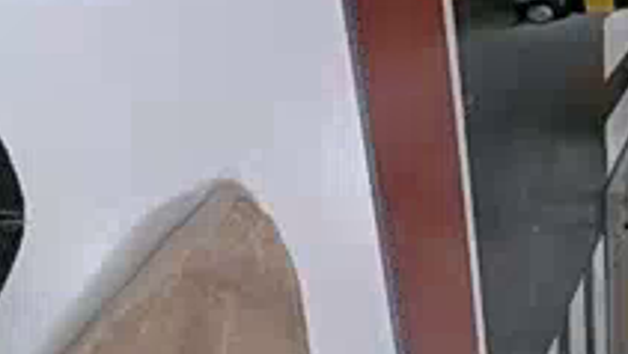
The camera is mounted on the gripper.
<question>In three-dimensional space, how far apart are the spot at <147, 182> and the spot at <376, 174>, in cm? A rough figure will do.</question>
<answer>Approximately 209 centimeters</answer>
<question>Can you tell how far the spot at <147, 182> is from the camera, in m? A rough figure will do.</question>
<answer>Approximately 0.38 meters</answer>
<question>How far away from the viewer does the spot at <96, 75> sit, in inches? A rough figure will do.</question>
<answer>Approximately 14 inches</answer>
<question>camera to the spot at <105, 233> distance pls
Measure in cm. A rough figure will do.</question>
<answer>Approximately 36 centimeters</answer>
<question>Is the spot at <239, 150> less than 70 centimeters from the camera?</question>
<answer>Yes</answer>
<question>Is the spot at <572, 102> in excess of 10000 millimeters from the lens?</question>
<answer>No</answer>
